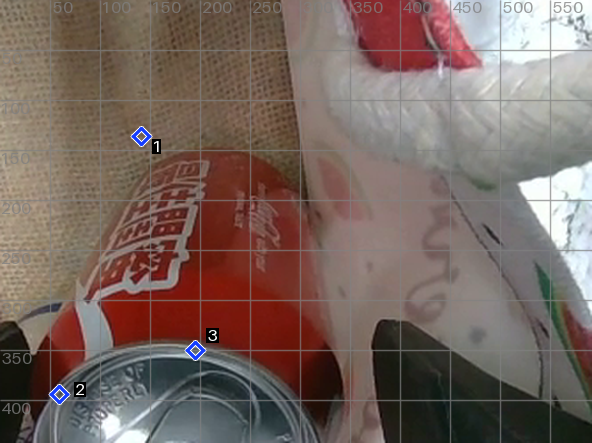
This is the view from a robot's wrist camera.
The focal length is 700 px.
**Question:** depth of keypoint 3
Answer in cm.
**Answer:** Close to 11.7 cm.

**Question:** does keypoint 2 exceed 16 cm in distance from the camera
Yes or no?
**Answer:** no

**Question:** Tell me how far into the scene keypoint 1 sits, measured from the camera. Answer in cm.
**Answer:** 21.8 cm.

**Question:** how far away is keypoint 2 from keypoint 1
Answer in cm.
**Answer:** I get 11.5 cm.

